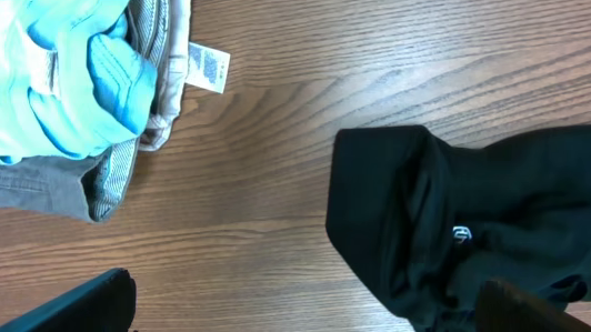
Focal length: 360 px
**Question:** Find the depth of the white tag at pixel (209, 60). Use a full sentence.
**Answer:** Measured from the camera, the white tag at pixel (209, 60) is 12.7 inches away.

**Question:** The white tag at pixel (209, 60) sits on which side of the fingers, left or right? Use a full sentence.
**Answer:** In the photo, the white tag at pixel (209, 60) is found to the left of the gripper.

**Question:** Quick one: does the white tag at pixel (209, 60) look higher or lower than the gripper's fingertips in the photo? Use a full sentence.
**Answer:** In the photo, the white tag at pixel (209, 60) appears higher than the gripper's fingertips.

